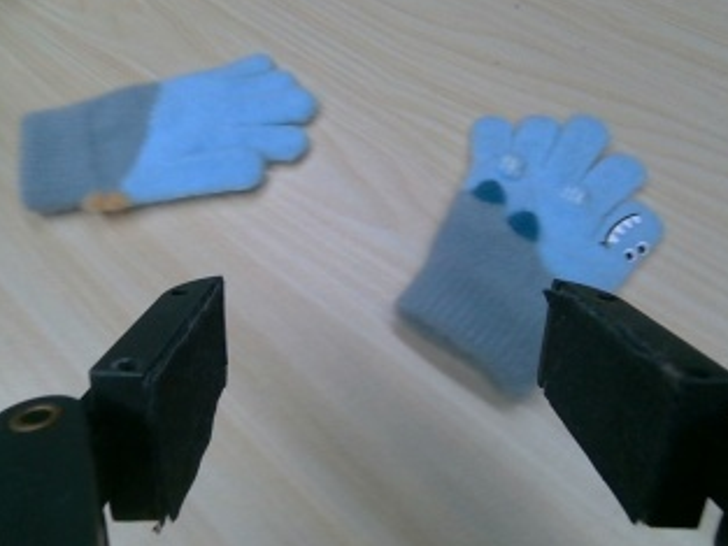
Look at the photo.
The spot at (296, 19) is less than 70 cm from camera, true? Yep
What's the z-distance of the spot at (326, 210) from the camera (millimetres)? Approx. 222 mm
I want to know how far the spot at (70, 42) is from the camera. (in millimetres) Approx. 279 mm
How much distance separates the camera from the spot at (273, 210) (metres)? Approx. 0.223 m
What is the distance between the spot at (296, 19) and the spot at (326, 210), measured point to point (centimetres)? Approx. 13.1 cm
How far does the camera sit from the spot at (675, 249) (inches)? Approx. 8.3 in
